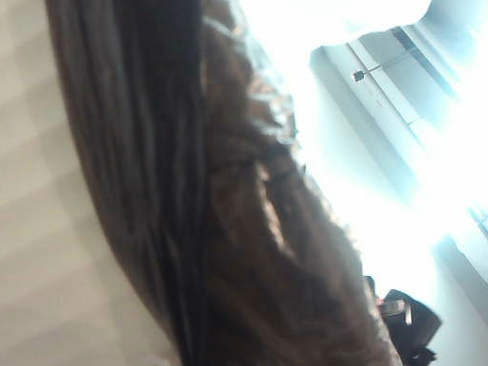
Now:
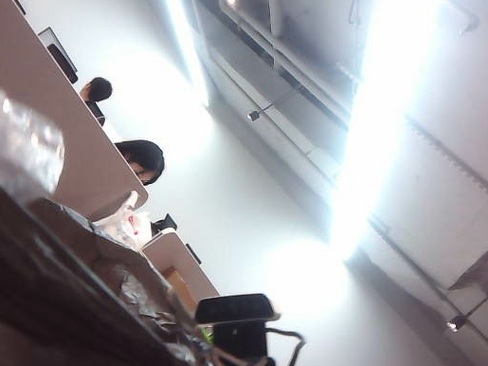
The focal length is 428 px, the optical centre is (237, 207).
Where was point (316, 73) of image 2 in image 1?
[437, 37]
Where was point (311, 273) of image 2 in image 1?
[388, 249]
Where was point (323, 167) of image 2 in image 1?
[425, 140]
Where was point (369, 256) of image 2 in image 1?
[456, 243]
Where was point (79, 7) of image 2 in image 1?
out of view
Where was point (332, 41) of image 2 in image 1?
[462, 2]
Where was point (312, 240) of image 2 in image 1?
[395, 216]
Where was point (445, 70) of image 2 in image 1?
out of view
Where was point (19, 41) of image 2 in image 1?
out of view
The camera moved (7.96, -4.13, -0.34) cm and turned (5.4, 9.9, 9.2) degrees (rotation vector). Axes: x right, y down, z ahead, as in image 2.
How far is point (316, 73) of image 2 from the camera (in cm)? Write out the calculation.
Same point in image 1: (437, 37)
Lens distortion: small
With the camera's turn undone = (437, 37) rotated by (-5.4, -9.9, -9.2) degrees = (325, 69)
Parallax in x = 325 - 316 = 9 px, too small to triangulate
Depth: about 461.6 cm
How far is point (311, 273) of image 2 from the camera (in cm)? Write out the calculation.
Same point in image 1: (388, 249)
Lens distortion: small
With the camera's turn undone = (388, 249) rotated by (-5.4, -9.9, -9.2) degrees = (318, 269)
Parallax in x = 318 - 311 = 7 px, too small to triangulate
Depth: about 521.1 cm
